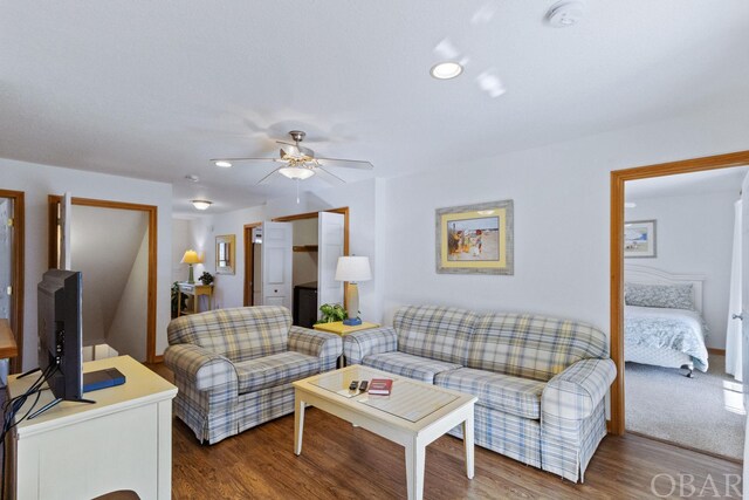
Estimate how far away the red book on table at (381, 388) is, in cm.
238.7
